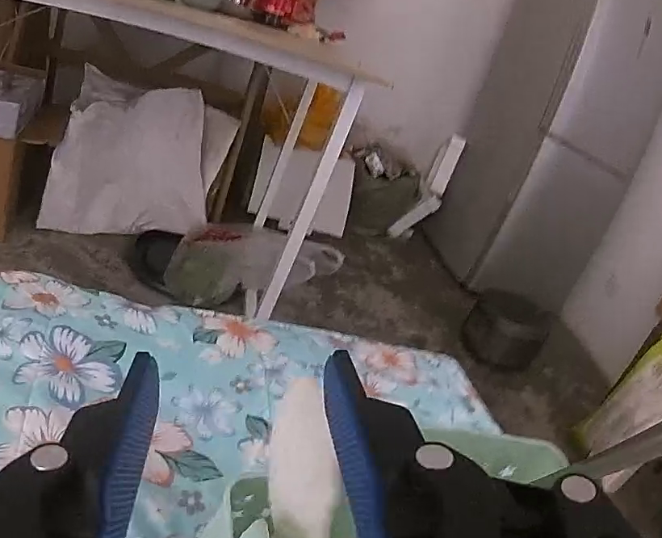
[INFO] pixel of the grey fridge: 580,110
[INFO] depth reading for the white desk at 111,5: 0.75m
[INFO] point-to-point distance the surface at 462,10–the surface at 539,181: 0.88m
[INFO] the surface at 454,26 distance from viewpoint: 2.07m
